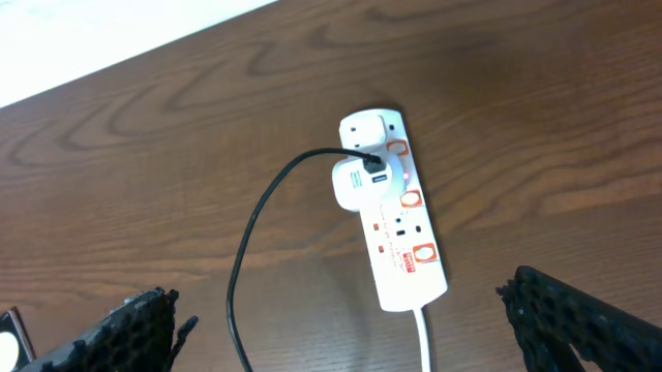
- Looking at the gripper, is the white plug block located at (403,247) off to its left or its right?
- Right
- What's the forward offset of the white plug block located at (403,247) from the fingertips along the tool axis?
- 20.1 centimeters
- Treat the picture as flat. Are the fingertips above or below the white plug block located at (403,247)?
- Below
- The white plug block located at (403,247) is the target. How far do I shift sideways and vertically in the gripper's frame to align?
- 7.3 centimeters to the right / 12.1 centimeters down
